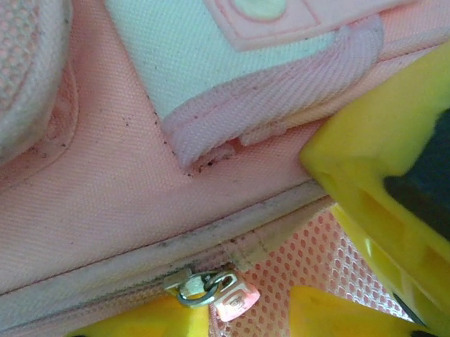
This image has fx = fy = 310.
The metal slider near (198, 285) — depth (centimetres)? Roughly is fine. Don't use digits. Eight centimetres
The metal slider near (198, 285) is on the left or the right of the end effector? Left
